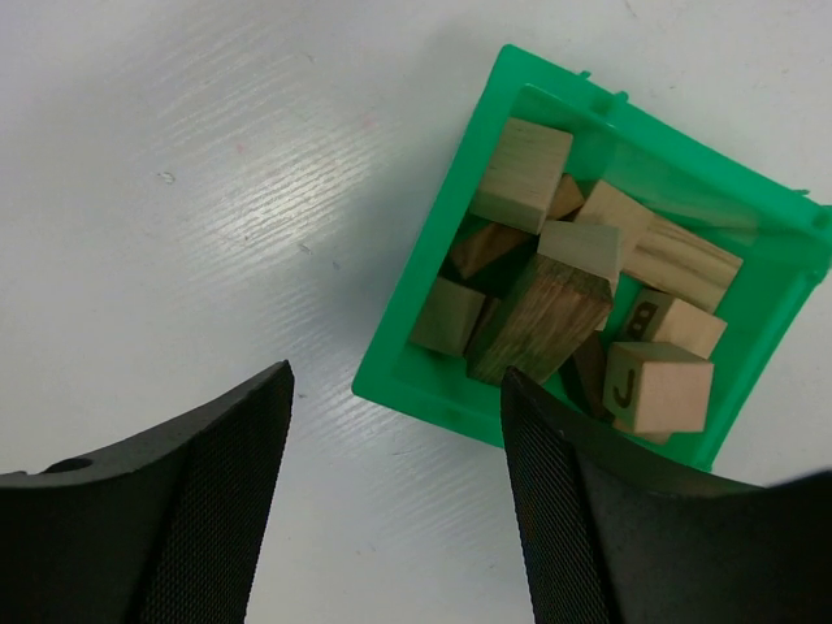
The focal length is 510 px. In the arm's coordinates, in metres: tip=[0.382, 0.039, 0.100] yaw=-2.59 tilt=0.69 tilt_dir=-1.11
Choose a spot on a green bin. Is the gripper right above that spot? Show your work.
Green bin: pixel (390, 384)
Going straight down, the gripper lands at: (392, 357)
Offset right in the picture ≈ 0.000 m
Offset up in the picture ≈ -0.009 m
Picture right, in the arm's axes = (cos(yaw), sin(yaw)) = (cos(-2.59), sin(-2.59)) = (-0.852, -0.524)
Picture up, in the arm's axes = (-sin(yaw), cos(yaw)) = (0.524, -0.852)
Move = offset right · picture right + offset up · picture up = 0.000 · (-0.852, -0.524) + (-0.009) · (0.524, -0.852) = (-0.005, 0.008) m
Target = tip + move = (0.382, 0.039) + (-0.005, 0.008) = (0.377, 0.047) m
Length of the move = √((-0.005)² + 0.008²) = 0.009 m
Lined up (within 0.02 m)? 0.009 < 0.02, so yes
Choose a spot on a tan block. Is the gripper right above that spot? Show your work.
Tan block: pixel (657, 388)
Going straight down, the gripper lands at: (392, 357)
Offset right in the picture ≈ 0.103 m
Offset up in the picture ≈ -0.019 m
Picture right, in the arm's axes = (cos(yaw), sin(yaw)) = (cos(-2.59), sin(-2.59)) = (-0.852, -0.524)
Picture up, in the arm's axes = (-sin(yaw), cos(yaw)) = (0.524, -0.852)
Move = offset right · picture right + offset up · picture up = 0.103 · (-0.852, -0.524) + (-0.019) · (0.524, -0.852) = (-0.098, -0.038) m
Target = tip + move = (0.382, 0.039) + (-0.098, -0.038) = (0.284, 0.001) m
Length of the move = √((-0.098)² + (-0.038)²) = 0.105 m
Lined up (within 0.02 m)? 0.105 ≥ 0.02, so no
